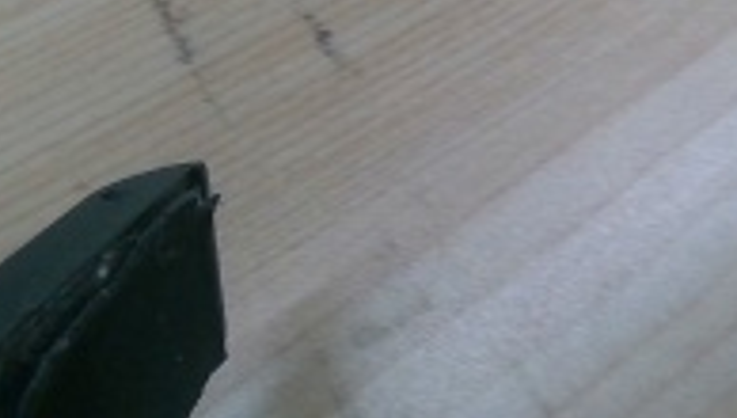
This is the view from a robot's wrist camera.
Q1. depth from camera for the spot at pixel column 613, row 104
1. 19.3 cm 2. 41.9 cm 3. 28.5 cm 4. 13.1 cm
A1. 4

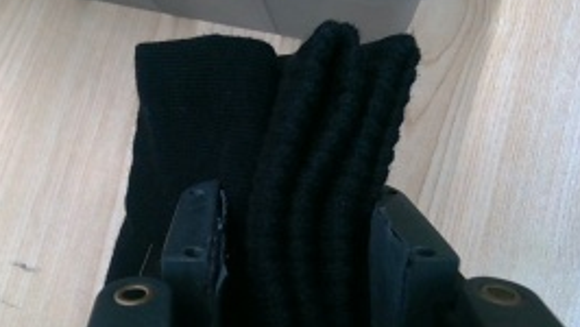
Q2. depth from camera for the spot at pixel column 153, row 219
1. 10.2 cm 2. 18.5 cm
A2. 1

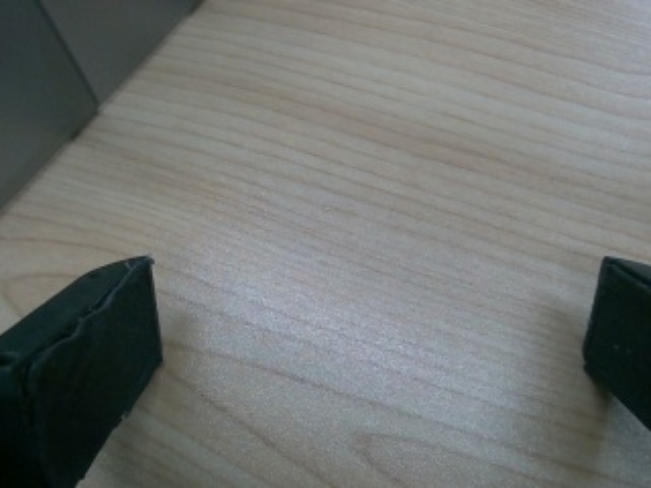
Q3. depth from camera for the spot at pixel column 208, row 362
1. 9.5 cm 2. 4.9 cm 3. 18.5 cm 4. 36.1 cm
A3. 1

